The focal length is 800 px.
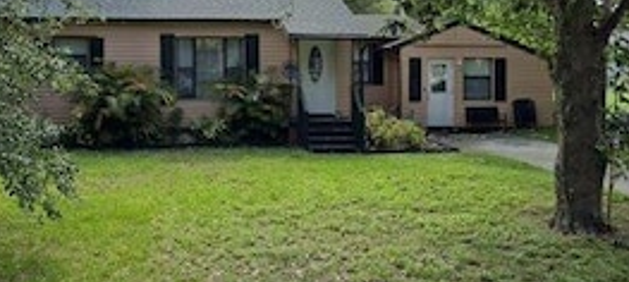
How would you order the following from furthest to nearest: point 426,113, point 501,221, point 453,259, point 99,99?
point 426,113, point 99,99, point 501,221, point 453,259

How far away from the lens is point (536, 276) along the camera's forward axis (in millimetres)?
6643

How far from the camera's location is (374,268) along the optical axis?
675 cm

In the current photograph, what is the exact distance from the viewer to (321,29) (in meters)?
16.8

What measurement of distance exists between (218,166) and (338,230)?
203 inches

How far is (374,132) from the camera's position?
642 inches

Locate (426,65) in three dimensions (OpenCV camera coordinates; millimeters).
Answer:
(2729, -1877, 19960)

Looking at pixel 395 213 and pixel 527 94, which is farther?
pixel 527 94

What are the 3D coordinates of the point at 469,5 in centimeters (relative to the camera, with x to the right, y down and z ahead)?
(180, -159, 944)

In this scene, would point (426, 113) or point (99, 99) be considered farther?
point (426, 113)

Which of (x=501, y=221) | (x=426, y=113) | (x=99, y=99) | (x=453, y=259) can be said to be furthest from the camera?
(x=426, y=113)

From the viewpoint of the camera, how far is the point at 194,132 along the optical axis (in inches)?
648

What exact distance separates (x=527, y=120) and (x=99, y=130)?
10.7m

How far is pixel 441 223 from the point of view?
837cm

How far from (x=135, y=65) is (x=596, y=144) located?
36.1ft

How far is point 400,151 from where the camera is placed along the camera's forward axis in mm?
15720

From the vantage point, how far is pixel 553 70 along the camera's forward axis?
8248 mm

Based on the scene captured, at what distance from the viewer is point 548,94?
20797mm

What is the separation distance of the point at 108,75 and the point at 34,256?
29.9ft

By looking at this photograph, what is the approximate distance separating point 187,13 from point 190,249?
34.7ft

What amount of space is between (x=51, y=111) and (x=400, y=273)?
12.1 metres

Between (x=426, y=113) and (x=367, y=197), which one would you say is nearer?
(x=367, y=197)

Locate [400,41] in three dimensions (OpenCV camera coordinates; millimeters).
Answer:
(2083, -2455, 19819)
